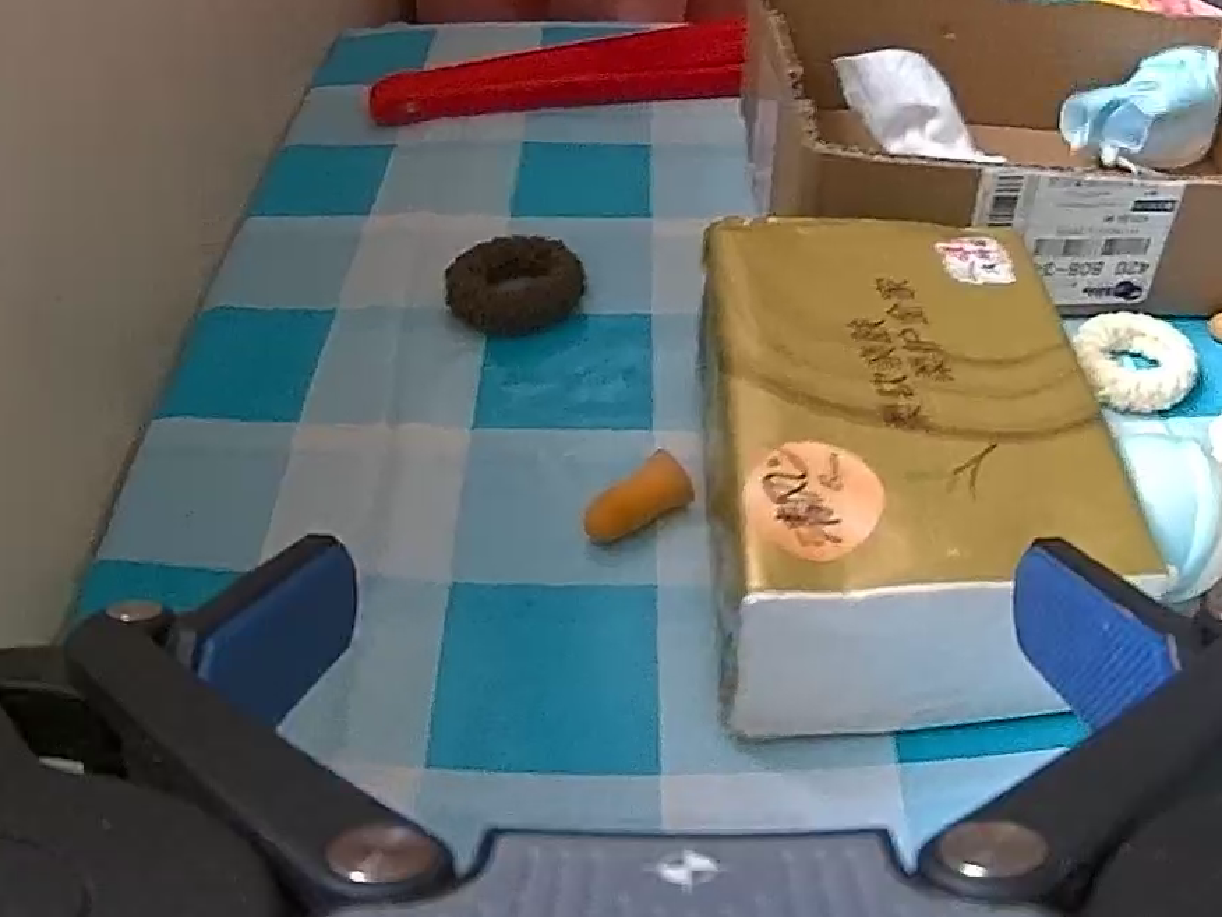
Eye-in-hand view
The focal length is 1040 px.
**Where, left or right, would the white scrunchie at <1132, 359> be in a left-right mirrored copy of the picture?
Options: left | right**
left

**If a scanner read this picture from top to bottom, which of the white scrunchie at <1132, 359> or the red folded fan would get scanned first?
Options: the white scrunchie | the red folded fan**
the red folded fan

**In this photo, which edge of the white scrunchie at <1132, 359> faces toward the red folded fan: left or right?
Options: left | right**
left

